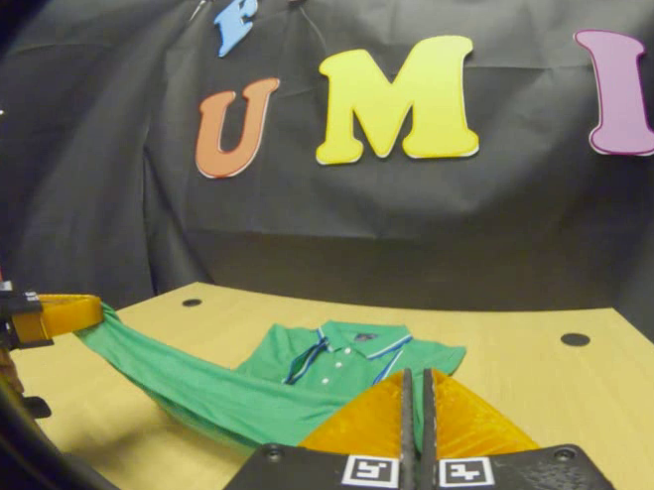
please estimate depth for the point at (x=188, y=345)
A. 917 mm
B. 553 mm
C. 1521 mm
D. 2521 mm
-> B.
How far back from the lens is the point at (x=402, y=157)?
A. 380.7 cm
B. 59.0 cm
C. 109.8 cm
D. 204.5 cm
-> B.
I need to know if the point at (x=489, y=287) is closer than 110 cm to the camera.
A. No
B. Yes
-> B.
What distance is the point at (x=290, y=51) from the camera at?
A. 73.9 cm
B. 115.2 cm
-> A.
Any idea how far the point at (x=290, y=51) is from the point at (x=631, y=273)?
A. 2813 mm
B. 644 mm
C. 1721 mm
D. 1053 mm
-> D.
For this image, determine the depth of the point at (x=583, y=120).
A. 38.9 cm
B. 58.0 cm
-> A.
